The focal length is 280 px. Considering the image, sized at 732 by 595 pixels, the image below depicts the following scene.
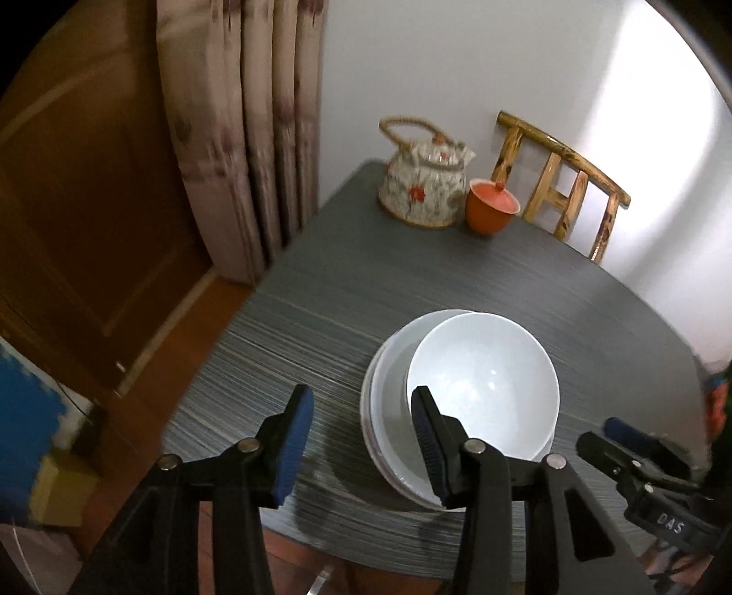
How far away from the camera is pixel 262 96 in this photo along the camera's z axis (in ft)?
1.524

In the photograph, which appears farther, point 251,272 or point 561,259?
point 251,272

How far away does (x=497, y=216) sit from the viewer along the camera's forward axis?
362 mm

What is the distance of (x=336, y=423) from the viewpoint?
0.774ft

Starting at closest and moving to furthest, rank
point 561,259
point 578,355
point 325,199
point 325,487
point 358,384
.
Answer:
point 325,487
point 358,384
point 578,355
point 561,259
point 325,199

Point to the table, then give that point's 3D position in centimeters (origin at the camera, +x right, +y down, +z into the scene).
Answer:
(330, 302), at (-3.4, -1.4, 30.5)

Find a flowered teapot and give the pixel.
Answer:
(426, 183)

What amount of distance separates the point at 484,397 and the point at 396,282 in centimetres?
19.3

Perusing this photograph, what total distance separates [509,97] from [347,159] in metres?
0.517

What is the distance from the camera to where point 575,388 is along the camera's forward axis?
28.5 centimetres

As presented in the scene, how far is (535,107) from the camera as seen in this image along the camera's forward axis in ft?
1.389

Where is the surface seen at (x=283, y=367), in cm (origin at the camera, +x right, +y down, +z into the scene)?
(-7.4, 4.9, 25.7)

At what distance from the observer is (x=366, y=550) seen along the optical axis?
0.175 m

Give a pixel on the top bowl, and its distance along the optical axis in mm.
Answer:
(483,389), 174 mm

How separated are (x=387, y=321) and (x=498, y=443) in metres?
0.178

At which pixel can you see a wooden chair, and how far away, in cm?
(576,202), 49.6 cm

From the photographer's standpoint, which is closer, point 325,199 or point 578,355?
point 578,355

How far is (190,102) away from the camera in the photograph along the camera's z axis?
0.383 m

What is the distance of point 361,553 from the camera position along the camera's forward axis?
0.173 meters

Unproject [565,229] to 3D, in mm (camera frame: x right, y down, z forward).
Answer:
(511, -216, 541)

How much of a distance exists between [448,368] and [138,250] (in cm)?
77.5

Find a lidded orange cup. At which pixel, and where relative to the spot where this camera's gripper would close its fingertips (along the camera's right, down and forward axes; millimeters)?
(492,206), offset (189, -192, 221)
